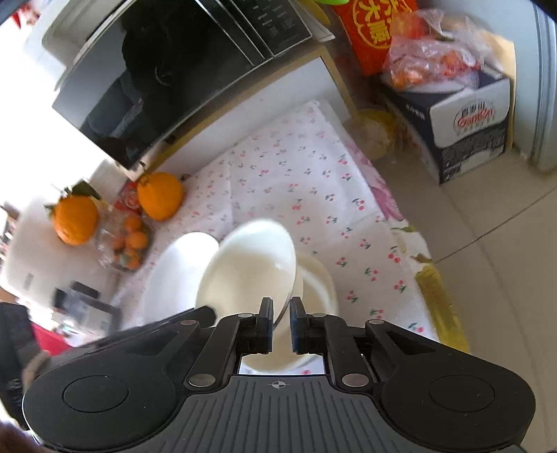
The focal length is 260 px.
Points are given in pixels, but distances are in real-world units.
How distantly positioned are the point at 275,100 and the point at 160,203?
1.001 ft

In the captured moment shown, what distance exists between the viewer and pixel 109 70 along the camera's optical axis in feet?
1.070

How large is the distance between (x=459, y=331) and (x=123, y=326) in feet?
1.802

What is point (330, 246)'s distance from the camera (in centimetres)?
28.7

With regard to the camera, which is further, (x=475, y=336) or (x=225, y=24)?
(x=475, y=336)

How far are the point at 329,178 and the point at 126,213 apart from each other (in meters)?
0.416

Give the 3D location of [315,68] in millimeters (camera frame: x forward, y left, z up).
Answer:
(443, -71, 309)

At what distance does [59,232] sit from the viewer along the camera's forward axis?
1.200ft

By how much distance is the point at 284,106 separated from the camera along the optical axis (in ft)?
1.626

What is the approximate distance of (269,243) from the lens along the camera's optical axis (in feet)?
0.618

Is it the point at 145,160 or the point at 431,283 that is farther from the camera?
the point at 145,160

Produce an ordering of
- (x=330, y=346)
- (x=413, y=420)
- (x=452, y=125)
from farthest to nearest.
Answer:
(x=452, y=125)
(x=330, y=346)
(x=413, y=420)

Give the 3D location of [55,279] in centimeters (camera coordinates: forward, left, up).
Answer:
(40.0, 47.6, -10.5)

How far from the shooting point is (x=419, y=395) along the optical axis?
44mm

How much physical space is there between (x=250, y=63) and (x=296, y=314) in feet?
1.389

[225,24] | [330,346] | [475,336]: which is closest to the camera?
[330,346]

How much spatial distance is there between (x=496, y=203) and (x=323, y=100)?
468 millimetres

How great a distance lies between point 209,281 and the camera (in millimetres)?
204

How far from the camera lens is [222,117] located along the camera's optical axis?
0.496 m

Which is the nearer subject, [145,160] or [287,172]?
[287,172]

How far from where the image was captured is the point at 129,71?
0.343m

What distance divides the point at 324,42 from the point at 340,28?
0.134 m

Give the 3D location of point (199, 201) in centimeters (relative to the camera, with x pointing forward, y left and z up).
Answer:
(48.8, 15.0, 4.9)
